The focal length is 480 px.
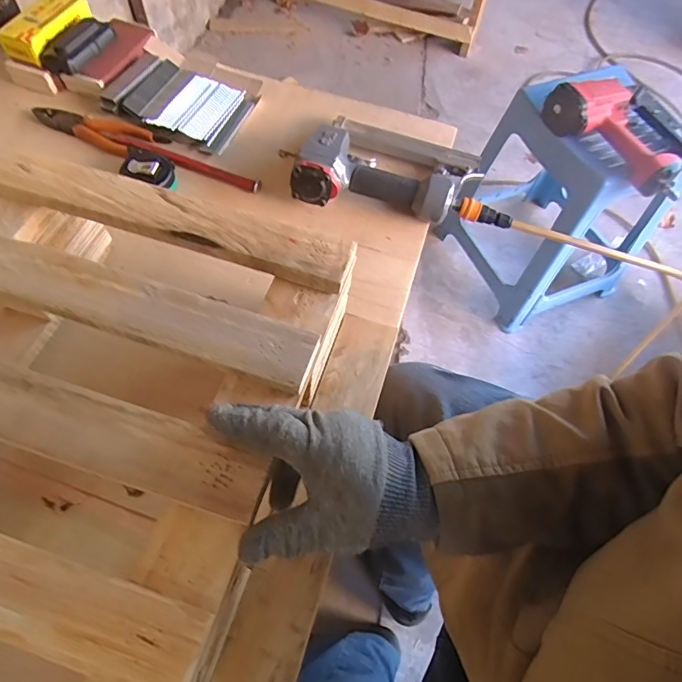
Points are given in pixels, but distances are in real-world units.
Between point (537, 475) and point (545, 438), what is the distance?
28 millimetres

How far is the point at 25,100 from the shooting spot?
659 millimetres

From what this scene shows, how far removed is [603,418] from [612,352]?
3.319 feet

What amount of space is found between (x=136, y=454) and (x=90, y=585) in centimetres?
7.9

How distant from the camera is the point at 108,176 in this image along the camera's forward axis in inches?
17.28

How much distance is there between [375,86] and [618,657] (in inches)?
65.94

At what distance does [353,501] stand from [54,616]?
183 mm

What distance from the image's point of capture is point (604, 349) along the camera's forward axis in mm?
1207

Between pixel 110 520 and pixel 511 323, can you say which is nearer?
pixel 110 520

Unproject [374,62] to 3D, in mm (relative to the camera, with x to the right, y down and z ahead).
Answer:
(110, -927, 1588)

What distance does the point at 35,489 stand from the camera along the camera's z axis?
435 millimetres

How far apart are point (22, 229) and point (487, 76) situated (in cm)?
158.4

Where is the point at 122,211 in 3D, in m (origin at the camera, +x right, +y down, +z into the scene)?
(-0.193, -0.114, 0.421)

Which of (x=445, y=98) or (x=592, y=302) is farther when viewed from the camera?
(x=445, y=98)

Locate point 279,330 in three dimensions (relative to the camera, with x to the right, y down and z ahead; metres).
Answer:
(-0.049, -0.008, 0.376)

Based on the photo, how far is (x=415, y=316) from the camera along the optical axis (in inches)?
48.29

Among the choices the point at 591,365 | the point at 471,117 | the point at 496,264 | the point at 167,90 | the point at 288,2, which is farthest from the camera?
the point at 288,2

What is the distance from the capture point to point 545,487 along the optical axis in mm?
315

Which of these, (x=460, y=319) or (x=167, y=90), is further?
(x=460, y=319)

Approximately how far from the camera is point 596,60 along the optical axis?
158.2 cm

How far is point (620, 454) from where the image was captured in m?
0.311

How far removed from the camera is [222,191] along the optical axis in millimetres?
617

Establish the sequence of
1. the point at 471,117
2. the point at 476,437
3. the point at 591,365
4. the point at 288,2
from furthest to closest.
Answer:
the point at 288,2 > the point at 471,117 > the point at 591,365 > the point at 476,437
